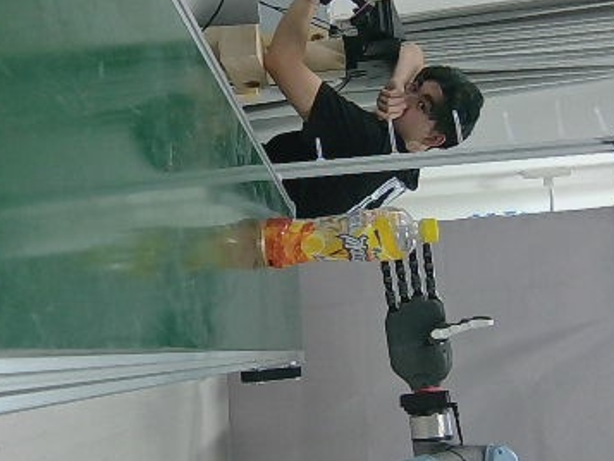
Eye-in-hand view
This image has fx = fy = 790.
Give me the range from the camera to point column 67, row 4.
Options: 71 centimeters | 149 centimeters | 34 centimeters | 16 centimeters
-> 34 centimeters
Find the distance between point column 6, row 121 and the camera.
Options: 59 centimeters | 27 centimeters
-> 27 centimeters
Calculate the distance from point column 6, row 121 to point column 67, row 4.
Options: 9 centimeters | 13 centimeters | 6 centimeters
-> 9 centimeters
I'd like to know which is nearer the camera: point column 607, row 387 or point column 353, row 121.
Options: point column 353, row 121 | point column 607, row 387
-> point column 607, row 387
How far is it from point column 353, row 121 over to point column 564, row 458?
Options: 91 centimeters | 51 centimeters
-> 91 centimeters
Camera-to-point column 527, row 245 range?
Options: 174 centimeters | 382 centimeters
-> 174 centimeters
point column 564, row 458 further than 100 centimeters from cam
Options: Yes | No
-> Yes
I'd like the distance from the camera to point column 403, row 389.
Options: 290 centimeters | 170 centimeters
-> 170 centimeters
